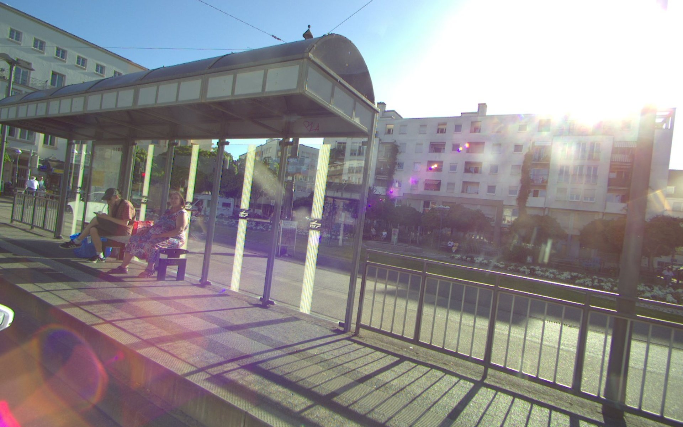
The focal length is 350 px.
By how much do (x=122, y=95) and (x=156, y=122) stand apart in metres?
1.95

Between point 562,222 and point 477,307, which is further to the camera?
point 562,222

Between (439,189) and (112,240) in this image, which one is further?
(439,189)

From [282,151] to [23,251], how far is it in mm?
4881

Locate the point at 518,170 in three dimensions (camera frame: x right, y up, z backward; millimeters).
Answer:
(23641, 6797, -47408)

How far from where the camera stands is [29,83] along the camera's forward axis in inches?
1481

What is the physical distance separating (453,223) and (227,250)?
30840 millimetres

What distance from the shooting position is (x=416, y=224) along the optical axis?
47.6 m

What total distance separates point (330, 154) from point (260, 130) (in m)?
1.33

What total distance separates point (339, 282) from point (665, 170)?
4853 centimetres

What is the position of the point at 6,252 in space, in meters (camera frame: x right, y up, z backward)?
(-5.29, -0.45, -5.52)

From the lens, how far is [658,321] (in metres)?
2.66

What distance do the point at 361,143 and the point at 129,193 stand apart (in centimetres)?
519

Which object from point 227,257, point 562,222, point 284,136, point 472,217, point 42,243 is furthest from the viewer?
point 562,222

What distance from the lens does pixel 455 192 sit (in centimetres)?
5143

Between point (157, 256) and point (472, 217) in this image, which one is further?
point (472, 217)

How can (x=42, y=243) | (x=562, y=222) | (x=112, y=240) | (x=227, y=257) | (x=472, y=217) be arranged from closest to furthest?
(x=112, y=240), (x=42, y=243), (x=227, y=257), (x=472, y=217), (x=562, y=222)

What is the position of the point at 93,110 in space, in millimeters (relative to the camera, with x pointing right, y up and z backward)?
(-3397, 1469, -4771)

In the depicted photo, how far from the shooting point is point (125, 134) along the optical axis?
6982mm

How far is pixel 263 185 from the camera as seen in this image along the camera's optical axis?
78370 millimetres

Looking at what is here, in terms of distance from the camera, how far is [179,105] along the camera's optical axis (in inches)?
153

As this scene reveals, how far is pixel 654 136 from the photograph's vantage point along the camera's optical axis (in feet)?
9.22

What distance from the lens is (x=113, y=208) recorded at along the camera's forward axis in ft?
19.7
